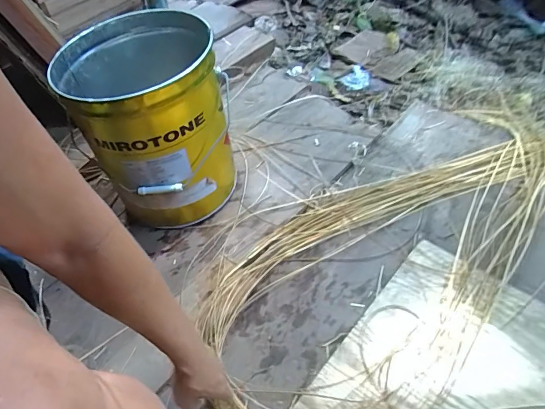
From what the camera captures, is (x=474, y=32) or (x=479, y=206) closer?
(x=479, y=206)

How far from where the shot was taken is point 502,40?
5.221 feet

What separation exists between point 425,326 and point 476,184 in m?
0.352

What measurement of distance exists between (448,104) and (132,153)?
1065mm

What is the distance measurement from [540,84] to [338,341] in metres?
1.212

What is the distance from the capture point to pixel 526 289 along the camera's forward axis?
0.741m

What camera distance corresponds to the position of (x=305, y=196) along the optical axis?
870 mm

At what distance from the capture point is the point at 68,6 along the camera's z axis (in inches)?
48.63

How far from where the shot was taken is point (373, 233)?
2.695 feet

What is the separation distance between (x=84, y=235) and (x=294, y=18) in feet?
5.772

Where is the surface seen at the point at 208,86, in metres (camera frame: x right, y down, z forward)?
(-0.110, -0.200, 0.658)

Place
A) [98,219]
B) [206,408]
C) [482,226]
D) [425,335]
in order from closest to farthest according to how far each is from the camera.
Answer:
[98,219], [206,408], [425,335], [482,226]

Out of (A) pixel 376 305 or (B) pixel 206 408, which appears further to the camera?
(A) pixel 376 305

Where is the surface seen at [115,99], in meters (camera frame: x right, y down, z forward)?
(-0.234, -0.157, 0.562)

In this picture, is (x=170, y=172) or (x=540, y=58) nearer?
(x=170, y=172)

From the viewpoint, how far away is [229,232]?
0.832 m

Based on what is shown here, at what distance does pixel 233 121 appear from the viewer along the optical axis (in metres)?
1.040

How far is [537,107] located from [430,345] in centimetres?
99.0

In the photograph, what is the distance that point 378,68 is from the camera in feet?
4.898

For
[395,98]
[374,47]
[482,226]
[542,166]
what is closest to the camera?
[482,226]

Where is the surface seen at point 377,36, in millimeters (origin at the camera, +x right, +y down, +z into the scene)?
(414, -677, 1634)

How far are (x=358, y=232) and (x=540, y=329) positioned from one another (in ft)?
1.041

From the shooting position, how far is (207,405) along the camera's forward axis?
625 mm
